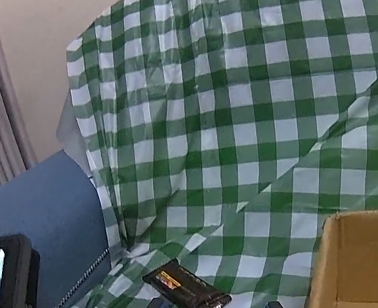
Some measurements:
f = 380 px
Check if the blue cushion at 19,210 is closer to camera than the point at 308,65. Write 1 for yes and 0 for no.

1

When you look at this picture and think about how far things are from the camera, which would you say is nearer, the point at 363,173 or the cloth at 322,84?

the point at 363,173

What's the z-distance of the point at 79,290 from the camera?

around 470 mm

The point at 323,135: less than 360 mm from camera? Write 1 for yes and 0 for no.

0

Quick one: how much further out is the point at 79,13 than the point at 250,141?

around 283 mm

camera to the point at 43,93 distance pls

around 951 mm

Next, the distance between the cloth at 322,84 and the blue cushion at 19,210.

around 445 mm

